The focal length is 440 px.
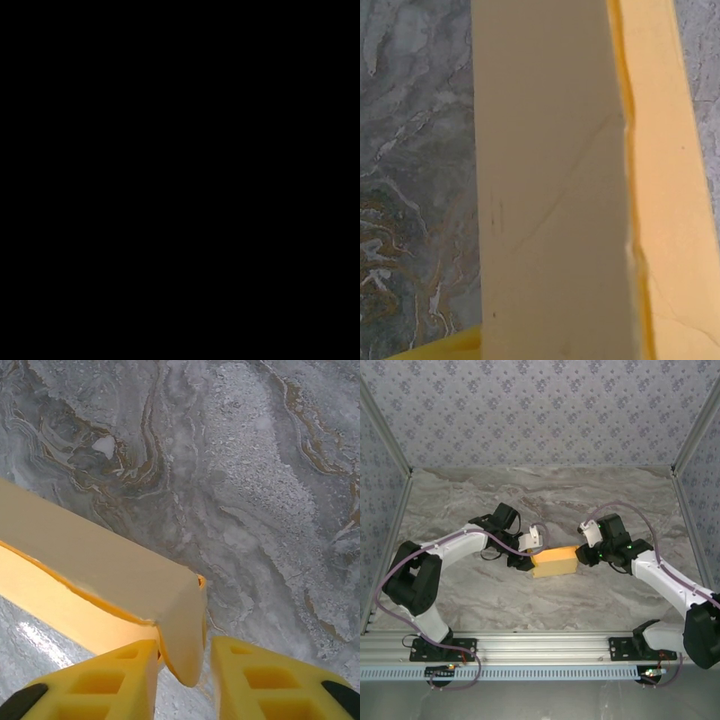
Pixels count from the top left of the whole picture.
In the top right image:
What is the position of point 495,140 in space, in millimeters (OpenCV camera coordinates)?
(-7, -7, 79)

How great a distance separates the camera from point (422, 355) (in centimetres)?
7.9

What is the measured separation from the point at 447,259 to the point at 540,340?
121mm

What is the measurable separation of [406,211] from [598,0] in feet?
0.440

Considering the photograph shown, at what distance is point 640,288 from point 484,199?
0.104 ft

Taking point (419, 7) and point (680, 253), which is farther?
point (419, 7)

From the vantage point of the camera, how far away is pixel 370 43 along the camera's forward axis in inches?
8.12

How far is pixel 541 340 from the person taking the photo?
6.4cm

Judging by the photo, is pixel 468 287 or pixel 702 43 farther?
pixel 702 43

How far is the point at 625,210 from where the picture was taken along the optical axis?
0.205 feet

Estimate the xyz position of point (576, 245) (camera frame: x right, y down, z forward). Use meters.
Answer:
(0.006, 0.010, 0.065)

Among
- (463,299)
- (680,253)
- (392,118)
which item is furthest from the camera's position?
(392,118)

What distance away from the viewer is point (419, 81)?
0.201 meters

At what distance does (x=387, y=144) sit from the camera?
7.59 inches

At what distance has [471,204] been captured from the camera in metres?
0.185

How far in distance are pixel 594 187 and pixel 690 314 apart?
0.024 meters

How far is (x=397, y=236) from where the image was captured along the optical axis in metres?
0.182
